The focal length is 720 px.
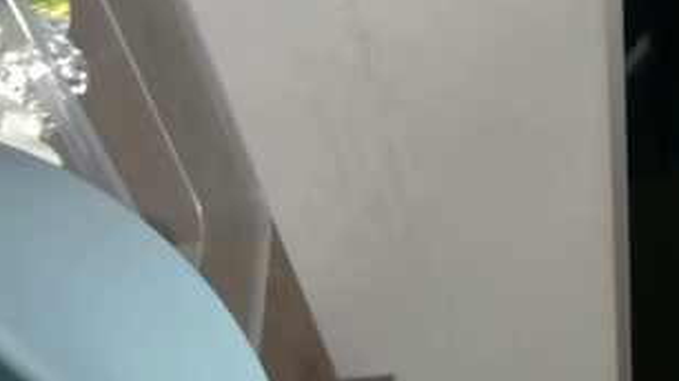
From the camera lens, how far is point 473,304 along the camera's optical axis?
2.833 ft

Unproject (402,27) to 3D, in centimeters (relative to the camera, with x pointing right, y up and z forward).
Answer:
(5.5, 14.5, 65.5)

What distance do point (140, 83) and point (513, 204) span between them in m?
0.532

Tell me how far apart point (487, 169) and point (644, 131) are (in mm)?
214

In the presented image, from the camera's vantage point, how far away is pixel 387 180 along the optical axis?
754 mm

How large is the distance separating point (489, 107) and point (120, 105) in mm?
450

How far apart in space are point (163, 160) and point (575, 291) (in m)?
0.636

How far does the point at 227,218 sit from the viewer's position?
0.361 m

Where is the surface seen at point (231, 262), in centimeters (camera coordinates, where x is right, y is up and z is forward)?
(-5.2, -3.5, 34.5)

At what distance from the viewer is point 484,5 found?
645mm

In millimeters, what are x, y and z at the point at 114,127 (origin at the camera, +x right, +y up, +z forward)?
(-107, 30, 336)

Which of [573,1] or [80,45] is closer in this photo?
[80,45]

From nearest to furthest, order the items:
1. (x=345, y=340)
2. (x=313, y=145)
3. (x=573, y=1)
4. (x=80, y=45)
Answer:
(x=80, y=45), (x=573, y=1), (x=313, y=145), (x=345, y=340)

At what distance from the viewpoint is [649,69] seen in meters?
0.788

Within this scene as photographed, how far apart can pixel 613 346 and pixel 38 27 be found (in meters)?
0.824

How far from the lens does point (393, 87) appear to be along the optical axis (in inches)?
27.12

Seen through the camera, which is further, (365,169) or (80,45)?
(365,169)

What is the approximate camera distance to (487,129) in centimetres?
72.1

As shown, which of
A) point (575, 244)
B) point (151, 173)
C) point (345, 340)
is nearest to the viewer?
point (151, 173)

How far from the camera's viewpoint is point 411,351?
0.910 meters

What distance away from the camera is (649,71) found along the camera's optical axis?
0.790 m

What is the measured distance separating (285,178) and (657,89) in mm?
414

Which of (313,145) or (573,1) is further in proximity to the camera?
(313,145)
